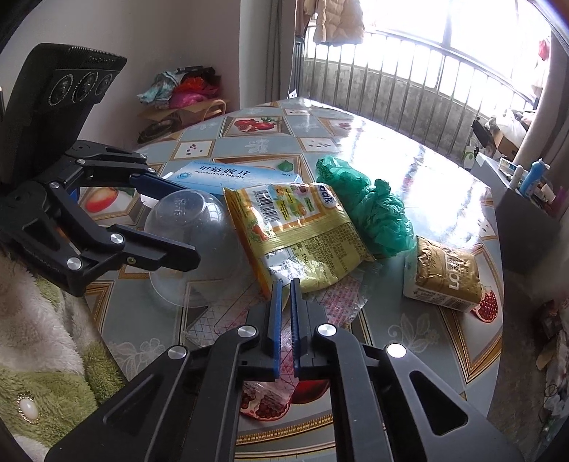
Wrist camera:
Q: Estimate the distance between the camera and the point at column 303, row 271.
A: Roughly 0.151 m
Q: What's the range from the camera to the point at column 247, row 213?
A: Roughly 0.155 m
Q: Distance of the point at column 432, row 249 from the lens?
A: Roughly 0.164 m
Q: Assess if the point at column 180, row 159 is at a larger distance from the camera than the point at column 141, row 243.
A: Yes
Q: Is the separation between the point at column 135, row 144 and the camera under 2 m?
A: Yes
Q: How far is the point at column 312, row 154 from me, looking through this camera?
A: Roughly 0.332 m
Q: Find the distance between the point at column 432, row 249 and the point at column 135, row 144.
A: Roughly 1.607 m
